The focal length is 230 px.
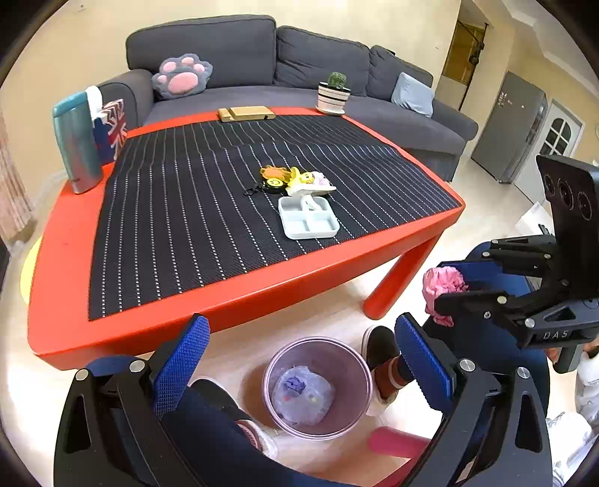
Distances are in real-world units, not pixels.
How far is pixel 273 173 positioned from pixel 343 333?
1.768 feet

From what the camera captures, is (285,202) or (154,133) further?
(154,133)

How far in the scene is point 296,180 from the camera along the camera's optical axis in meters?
0.261

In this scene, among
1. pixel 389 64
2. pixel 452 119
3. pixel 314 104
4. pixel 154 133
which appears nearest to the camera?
pixel 154 133

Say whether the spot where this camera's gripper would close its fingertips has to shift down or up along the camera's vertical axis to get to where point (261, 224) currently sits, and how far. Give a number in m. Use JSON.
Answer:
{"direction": "up", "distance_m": 0.065}

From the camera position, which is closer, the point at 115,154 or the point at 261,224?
the point at 261,224

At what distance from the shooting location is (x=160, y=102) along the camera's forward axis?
707mm

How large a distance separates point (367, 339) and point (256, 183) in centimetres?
56.3

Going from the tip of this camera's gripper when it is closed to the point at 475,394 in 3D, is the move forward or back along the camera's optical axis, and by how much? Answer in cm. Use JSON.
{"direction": "back", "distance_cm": 8.2}

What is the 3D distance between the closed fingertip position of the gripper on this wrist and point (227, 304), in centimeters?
7.6

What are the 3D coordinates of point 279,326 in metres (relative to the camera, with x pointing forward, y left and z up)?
(0.649, 0.065, -0.213)

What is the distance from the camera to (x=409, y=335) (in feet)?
0.305

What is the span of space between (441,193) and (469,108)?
137.87 inches

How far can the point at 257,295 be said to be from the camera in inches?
7.39

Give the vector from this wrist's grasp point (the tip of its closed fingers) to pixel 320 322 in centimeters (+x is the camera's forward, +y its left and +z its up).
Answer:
(54.9, -5.7, -17.6)

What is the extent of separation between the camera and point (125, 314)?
0.480 ft

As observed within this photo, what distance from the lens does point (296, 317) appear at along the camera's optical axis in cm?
67.8

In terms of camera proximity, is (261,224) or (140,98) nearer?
(261,224)

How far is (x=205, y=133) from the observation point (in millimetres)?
386

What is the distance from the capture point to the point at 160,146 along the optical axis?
334 mm

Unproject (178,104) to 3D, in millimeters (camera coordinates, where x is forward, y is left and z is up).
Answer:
(659, 481, 577)

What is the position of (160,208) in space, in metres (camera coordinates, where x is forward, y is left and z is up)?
(0.231, 0.167, 0.053)

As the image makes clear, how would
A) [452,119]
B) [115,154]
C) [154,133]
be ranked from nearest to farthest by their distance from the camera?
[115,154]
[154,133]
[452,119]

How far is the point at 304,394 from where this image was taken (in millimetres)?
504

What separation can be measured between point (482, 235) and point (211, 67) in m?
1.890

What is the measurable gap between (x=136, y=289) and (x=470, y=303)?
26.1 cm

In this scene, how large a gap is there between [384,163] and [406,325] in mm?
388
